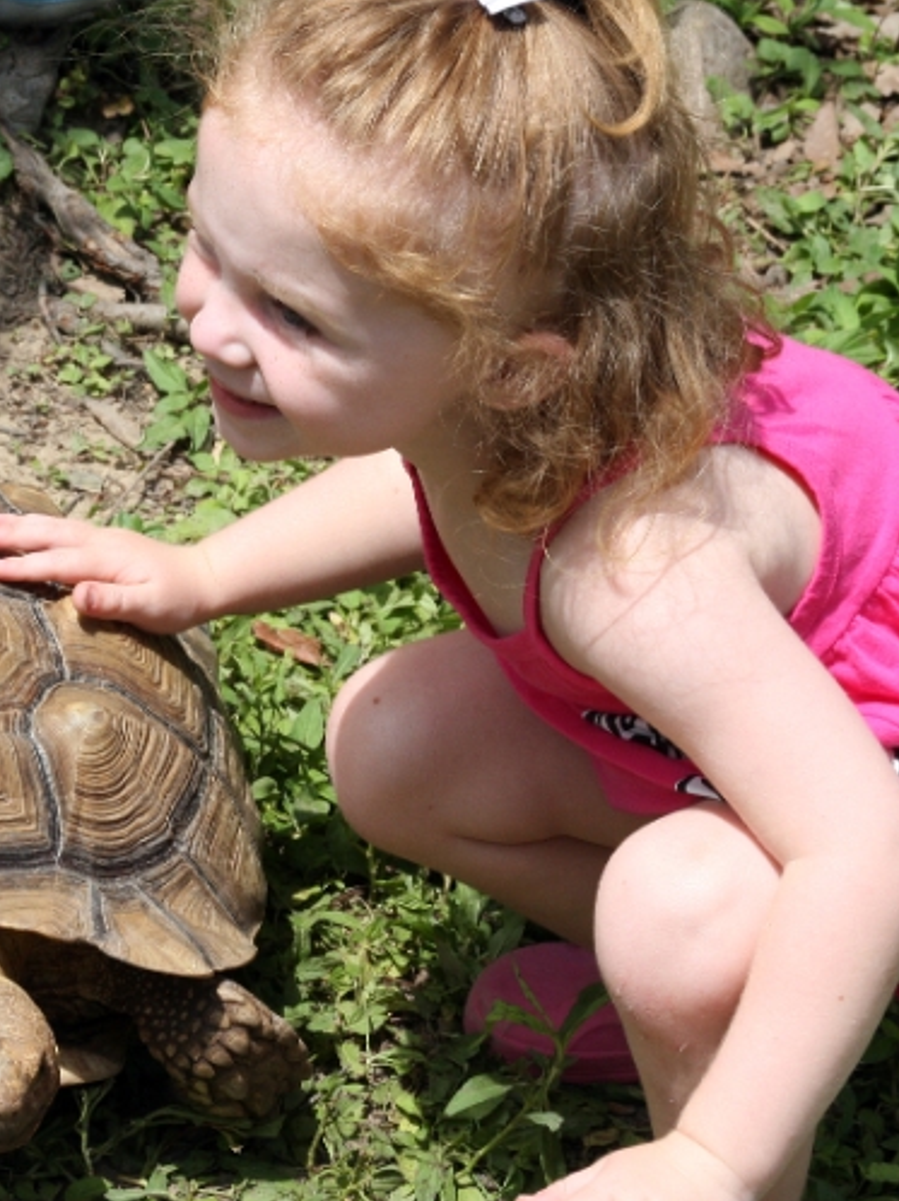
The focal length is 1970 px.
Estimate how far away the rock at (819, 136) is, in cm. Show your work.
Opposite edges: (824, 102), (824, 170)
True size ≈ 16.1 cm
Size in the image = 170 − 102 = 68 px
Depth = focal length × true size ÷ size in the image = 1970 × 16.1 ÷ 68 = 466.4 cm
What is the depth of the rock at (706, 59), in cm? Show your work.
Opposite edges: (681, 1), (716, 133)
True size ≈ 33.1 cm
Size in the image = √((716 − 681)² + (133 − 1)²) = 137 px
Depth = focal length × true size ÷ size in the image = 1970 × 33.1 ÷ 137 = 476.0 cm
